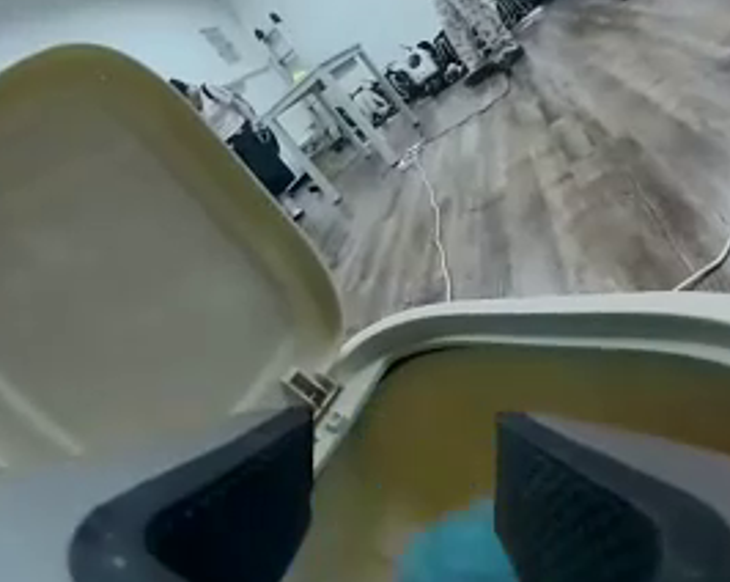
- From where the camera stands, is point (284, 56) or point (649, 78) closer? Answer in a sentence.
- Pretty sure it's point (649, 78).
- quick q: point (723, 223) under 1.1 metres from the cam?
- yes
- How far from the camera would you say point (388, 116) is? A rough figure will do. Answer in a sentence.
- I'd estimate 4.5 metres.
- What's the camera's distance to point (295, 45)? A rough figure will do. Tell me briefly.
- 4.7 metres from the camera.
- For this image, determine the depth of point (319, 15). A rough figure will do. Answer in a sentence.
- The depth is 4.4 metres.
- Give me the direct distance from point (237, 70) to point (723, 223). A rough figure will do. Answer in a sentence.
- I'd say 5.2 metres.
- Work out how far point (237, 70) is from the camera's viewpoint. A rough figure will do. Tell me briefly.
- 4.5 metres from the camera.
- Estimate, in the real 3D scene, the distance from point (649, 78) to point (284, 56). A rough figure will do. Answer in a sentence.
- They're about 5.0 metres apart.
